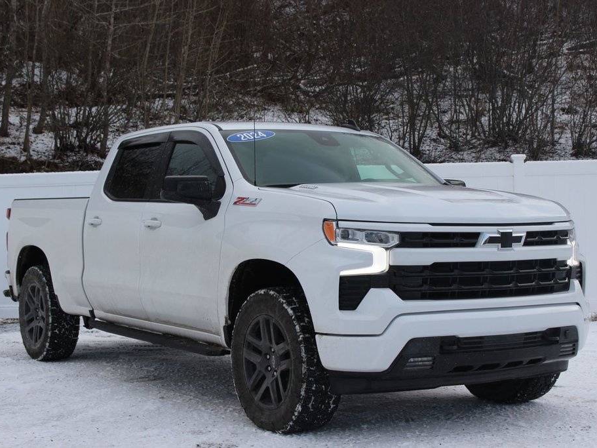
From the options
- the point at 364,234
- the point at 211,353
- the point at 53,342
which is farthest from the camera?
the point at 53,342

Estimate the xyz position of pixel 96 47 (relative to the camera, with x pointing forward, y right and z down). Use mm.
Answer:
(21697, -5218, -4558)

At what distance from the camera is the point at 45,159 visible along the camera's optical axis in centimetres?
2199

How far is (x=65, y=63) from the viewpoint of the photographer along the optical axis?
22.0 metres

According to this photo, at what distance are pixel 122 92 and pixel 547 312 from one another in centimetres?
1883

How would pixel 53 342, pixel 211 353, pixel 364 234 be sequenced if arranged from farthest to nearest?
pixel 53 342, pixel 211 353, pixel 364 234

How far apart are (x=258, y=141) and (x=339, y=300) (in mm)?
1865

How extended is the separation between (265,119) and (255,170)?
1857 cm

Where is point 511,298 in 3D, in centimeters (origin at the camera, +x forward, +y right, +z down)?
(471, 120, 42)

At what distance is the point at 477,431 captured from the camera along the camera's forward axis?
16.4ft

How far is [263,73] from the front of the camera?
26028mm

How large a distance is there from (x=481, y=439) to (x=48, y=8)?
19674mm

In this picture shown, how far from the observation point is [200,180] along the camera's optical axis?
5.38 m

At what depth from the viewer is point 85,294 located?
23.4 feet

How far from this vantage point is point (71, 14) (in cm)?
2200

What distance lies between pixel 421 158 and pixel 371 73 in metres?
2.82

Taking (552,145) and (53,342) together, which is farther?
(552,145)

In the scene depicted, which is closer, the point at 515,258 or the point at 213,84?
the point at 515,258

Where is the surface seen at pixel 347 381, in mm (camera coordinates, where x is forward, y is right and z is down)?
(4572, 269, 859)

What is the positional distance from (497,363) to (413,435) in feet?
2.19

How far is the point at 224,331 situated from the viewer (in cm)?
540

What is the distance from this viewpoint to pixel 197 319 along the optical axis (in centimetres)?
566

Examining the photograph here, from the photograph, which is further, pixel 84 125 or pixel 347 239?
pixel 84 125
